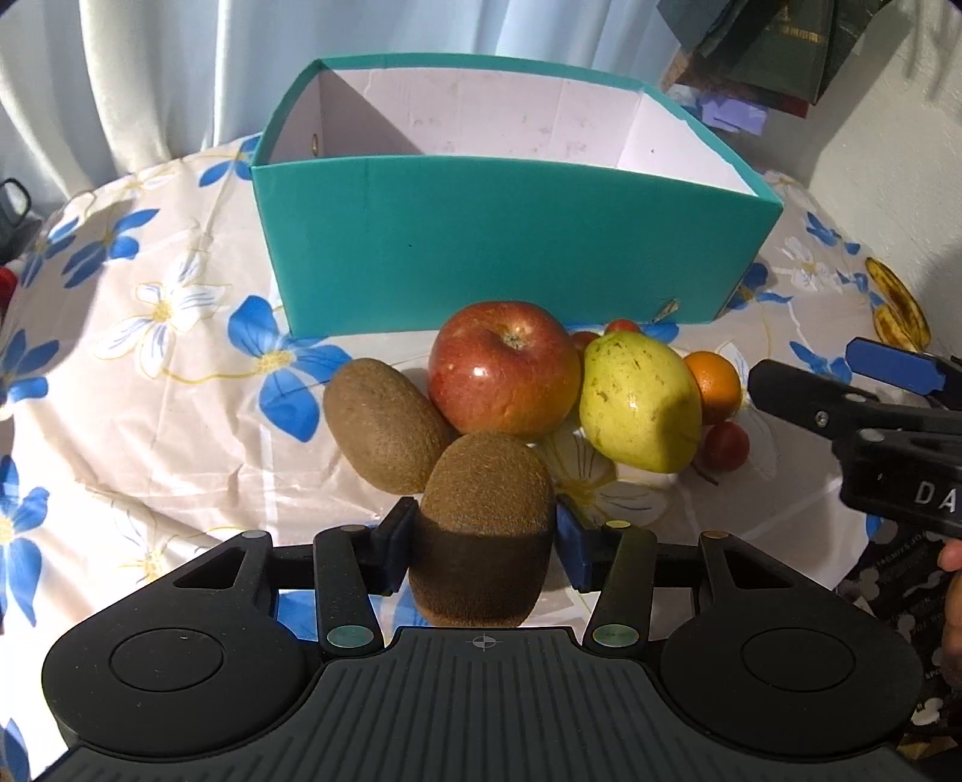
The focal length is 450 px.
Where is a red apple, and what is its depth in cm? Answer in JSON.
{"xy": [502, 367], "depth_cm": 17.8}
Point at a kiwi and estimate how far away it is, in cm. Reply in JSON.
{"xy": [486, 520], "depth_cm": 12.2}
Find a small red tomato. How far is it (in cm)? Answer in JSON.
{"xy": [726, 441], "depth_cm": 21.3}
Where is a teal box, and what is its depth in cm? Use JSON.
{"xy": [419, 188], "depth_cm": 17.3}
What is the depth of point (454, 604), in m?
0.114
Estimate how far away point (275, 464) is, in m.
0.197
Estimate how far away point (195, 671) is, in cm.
4.6
